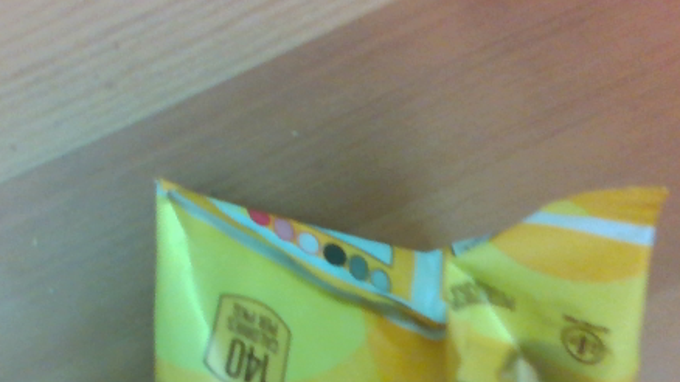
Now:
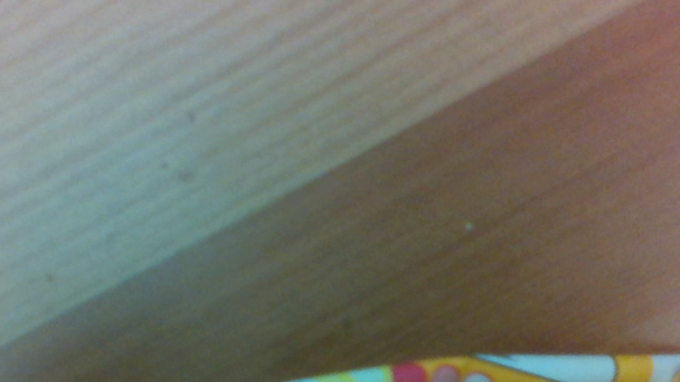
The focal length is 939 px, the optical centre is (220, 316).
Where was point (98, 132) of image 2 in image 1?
[53, 52]
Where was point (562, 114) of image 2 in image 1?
[355, 64]
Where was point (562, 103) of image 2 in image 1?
[355, 57]
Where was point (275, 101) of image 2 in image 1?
[172, 41]
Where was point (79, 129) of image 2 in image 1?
[40, 49]
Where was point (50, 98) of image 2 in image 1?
[22, 26]
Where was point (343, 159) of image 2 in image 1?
[215, 82]
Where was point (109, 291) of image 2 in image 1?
[54, 160]
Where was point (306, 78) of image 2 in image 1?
[193, 27]
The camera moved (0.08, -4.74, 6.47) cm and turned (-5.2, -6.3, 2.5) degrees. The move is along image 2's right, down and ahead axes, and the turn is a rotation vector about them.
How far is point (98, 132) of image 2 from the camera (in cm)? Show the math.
Same point in image 1: (53, 52)
Lens distortion: small
With the camera's turn undone = (53, 52) rotated by (5.2, 6.3, -2.5) degrees = (141, -33)
Disparity in y = -33 − 132 = -165 px
Pixels from centre = -33 − 316 = -349 px
Depth = (focal length × move down − pixels from centre × move ahead) / disparity = (939 × (-4.74) − (-349) × 6.47) / (-165) = (-4450.86 − (-2258.03)) / (-165) = -2192.83 / (-165) = 13.3 cm
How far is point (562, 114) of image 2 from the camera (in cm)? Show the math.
Same point in image 1: (355, 64)
Lens distortion: small
With the camera's turn undone = (355, 64) rotated by (5.2, 6.3, -2.5) degrees = (455, -45)
Disparity in y = -45 − 114 = -159 px
Pixels from centre = -45 − 316 = -361 px
Depth = (focal length × move down − pixels from centre × move ahead) / disparity = (939 × (-4.74) − (-361) × 6.47) / (-159) = (-4450.86 − (-2335.67)) / (-159) = -2115.19 / (-159) = 13.3 cm
